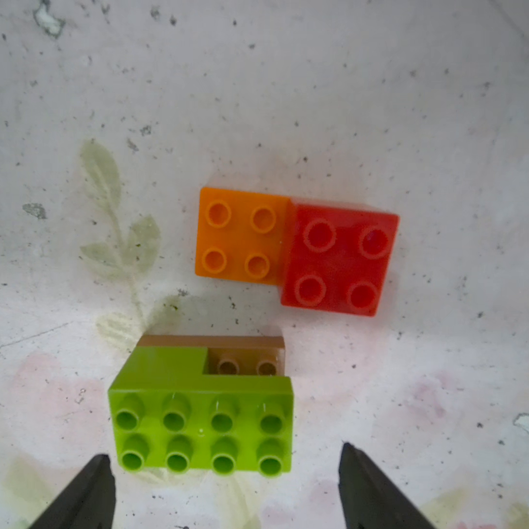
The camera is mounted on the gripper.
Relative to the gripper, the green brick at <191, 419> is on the left.
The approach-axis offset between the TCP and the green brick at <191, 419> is 0.7 inches.
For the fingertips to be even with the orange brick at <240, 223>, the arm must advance 2.1 inches.
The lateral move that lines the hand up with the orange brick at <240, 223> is 0.2 inches to the right.
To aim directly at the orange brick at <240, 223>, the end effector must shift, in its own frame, up.
